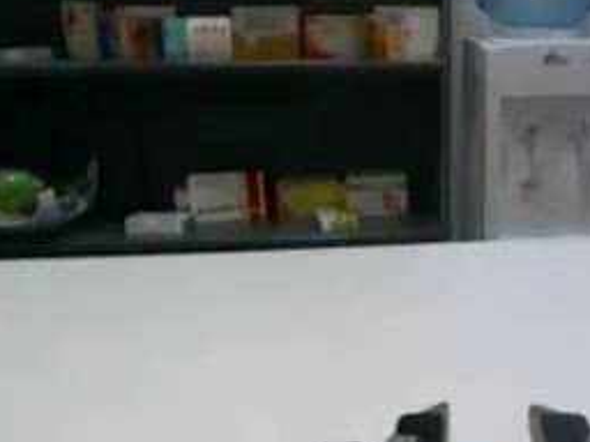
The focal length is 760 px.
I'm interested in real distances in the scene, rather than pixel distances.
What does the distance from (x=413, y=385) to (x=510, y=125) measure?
1201 mm

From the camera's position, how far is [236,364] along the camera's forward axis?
1.524 ft

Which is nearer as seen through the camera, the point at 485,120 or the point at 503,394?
the point at 503,394

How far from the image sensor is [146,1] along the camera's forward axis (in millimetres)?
1892

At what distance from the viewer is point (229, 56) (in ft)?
5.929

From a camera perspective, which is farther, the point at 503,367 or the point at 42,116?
the point at 42,116

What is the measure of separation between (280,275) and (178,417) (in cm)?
19.9

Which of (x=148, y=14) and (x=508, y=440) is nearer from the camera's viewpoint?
(x=508, y=440)

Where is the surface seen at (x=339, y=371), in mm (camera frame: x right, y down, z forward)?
(27, 88, 445)

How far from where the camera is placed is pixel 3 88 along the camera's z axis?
6.397 ft

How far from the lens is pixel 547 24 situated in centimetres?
154.9

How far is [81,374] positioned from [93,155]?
61.77 inches

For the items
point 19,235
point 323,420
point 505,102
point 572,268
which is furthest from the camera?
point 19,235

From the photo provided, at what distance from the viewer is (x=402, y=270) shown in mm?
590

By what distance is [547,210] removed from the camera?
159.2cm

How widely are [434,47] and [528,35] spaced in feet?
0.668

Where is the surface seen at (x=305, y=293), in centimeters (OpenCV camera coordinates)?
(1.0, 5.3, 56.0)

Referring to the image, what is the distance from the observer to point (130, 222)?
1.825m

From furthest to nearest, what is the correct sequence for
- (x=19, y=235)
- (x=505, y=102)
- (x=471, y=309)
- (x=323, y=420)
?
(x=19, y=235)
(x=505, y=102)
(x=471, y=309)
(x=323, y=420)

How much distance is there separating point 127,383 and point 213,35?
56.64 inches

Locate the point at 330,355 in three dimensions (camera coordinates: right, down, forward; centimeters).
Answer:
(2.3, 8.2, 46.5)

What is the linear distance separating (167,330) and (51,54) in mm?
1563

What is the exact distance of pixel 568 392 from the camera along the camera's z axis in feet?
1.292
